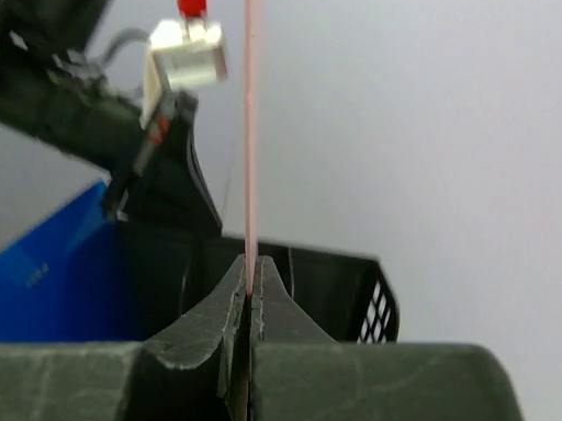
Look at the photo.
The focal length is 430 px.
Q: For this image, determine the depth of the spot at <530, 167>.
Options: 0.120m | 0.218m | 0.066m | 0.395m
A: 0.395m
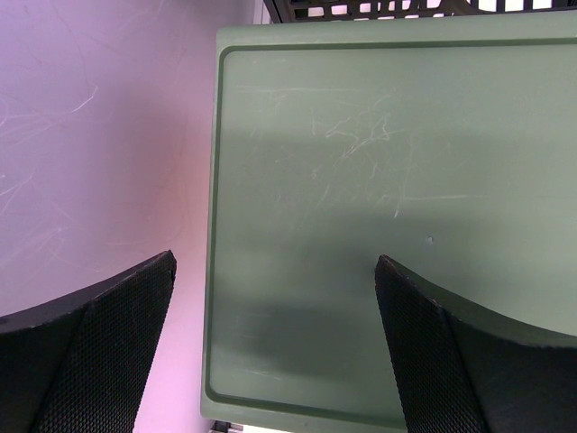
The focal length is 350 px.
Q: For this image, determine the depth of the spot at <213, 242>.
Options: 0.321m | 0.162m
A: 0.162m
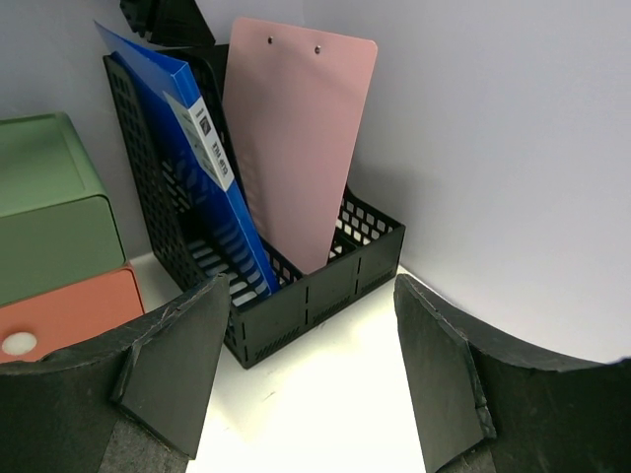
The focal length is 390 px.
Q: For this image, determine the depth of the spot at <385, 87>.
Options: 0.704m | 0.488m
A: 0.488m
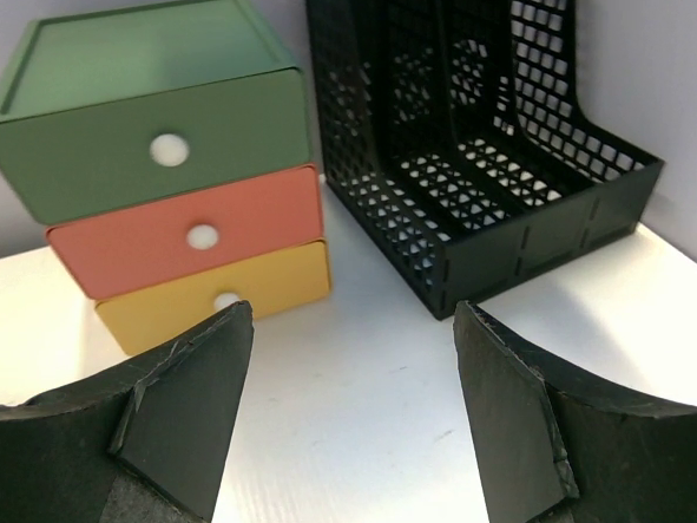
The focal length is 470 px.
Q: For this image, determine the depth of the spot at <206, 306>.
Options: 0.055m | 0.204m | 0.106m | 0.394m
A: 0.394m
